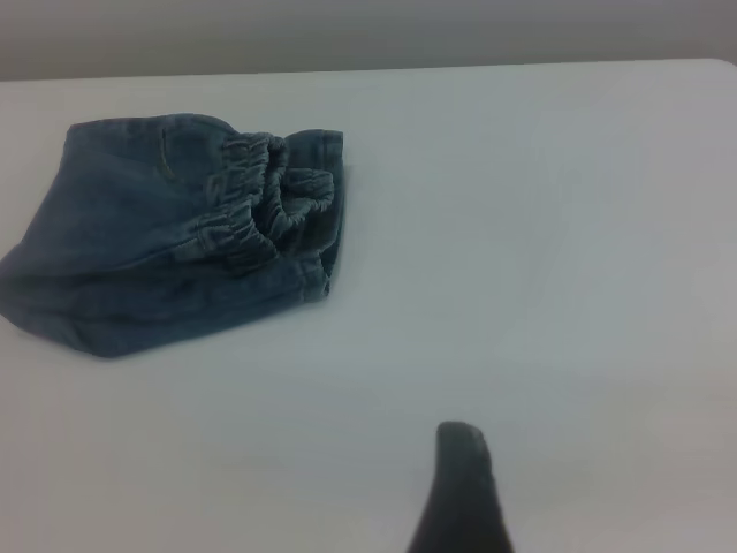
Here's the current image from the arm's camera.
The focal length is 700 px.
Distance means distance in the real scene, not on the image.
how far is it the spot at pixel (x=442, y=265) to the spot at pixel (x=371, y=448) -> It's about 0.165 m.
how far is it the spot at pixel (x=433, y=464) to the spot at pixel (x=629, y=317) -> It's about 0.180 m.
how far is it the spot at pixel (x=707, y=464) to the spot at pixel (x=723, y=298) -> It's about 0.133 m.
i need the depth for the spot at pixel (x=629, y=317) -> I'd say 0.503 m.
